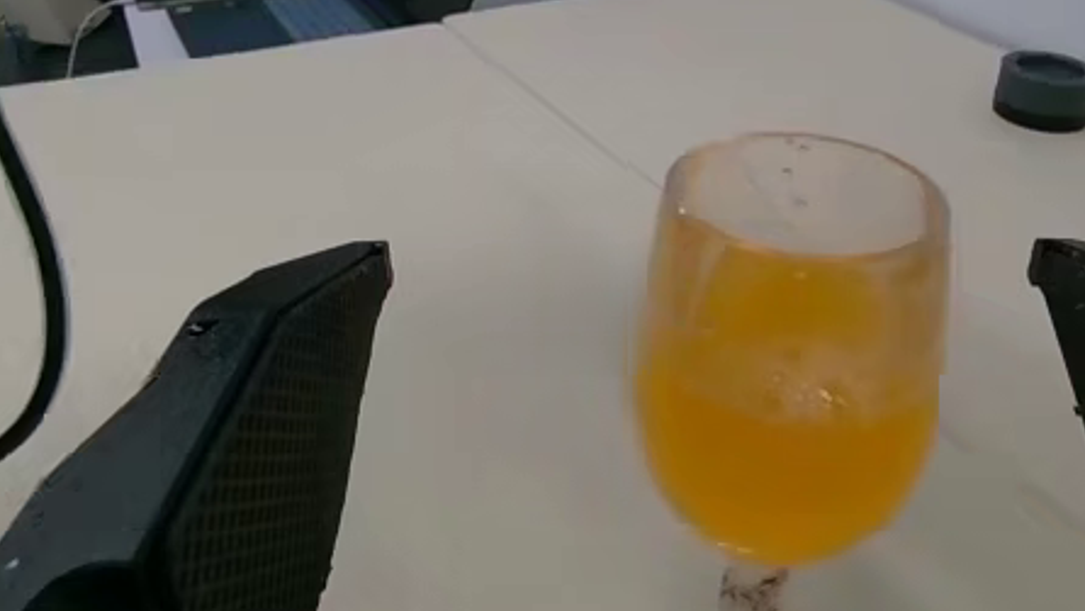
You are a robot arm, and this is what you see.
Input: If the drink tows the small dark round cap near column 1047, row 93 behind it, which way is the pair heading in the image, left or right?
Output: left
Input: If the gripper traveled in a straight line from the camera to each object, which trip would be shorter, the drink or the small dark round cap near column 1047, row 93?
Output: the drink
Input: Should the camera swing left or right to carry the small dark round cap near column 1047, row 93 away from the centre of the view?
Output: left
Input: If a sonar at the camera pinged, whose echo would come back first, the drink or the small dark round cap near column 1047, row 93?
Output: the drink
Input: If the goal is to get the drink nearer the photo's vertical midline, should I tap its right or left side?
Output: right
